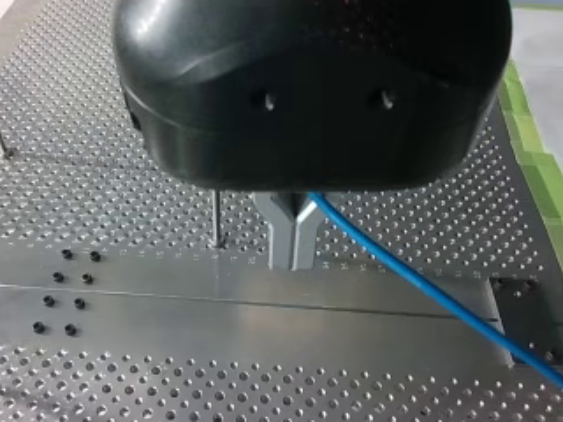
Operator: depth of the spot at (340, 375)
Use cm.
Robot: 48.9
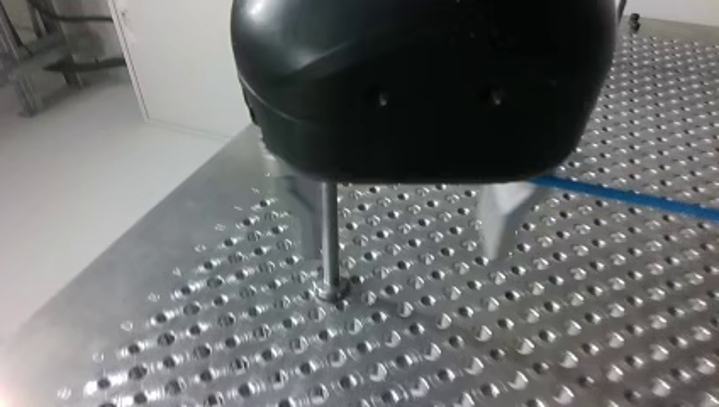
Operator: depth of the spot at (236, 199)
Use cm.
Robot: 33.3
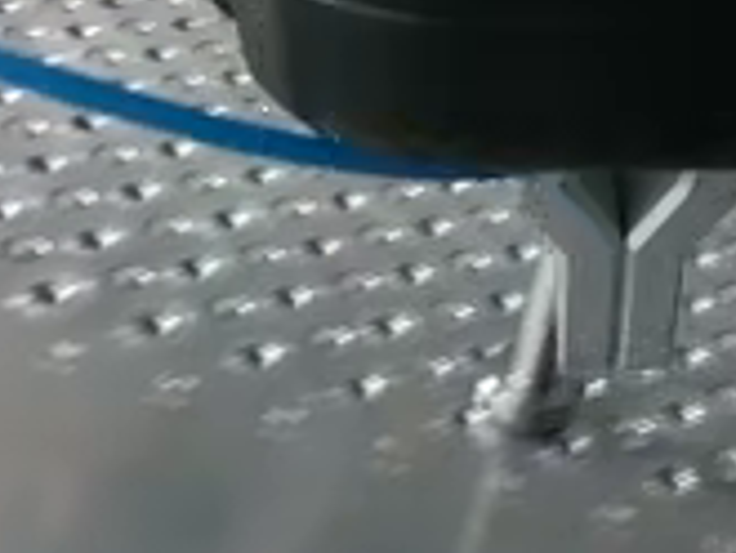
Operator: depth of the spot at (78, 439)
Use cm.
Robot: 22.9
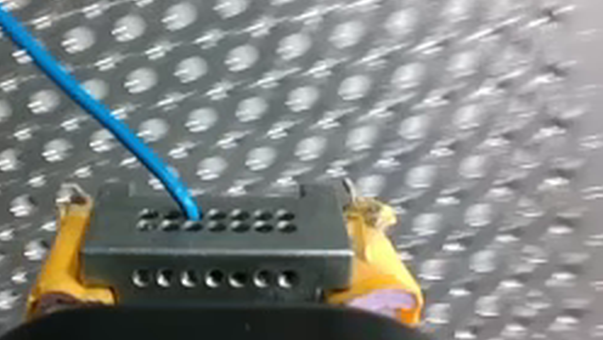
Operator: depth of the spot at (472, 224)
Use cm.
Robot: 32.8
